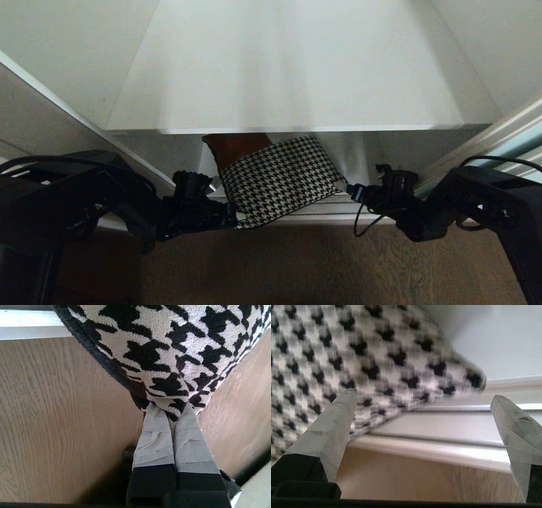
- How far is the surface at (55, 373) located from the surface at (48, 418) in inches? Roughly is fine.
- about 3 inches
- Guess how far the wood floor seen at (35, 403) is from the lens. Answer in inches. Roughly is fine.
- about 13 inches
- i need the depth for the surface at (35, 483)
Answer in inches. Roughly is fine.
- about 15 inches
- how far away is the surface at (11, 474) from the camera in this shot
Answer in inches. Roughly is fine.
- about 14 inches
- What depth would a depth sensor at the camera report for the surface at (254, 490) in inches? Roughly is fine.
- about 57 inches
- Under 9 inches from the camera, the surface at (55, 373)?
- no
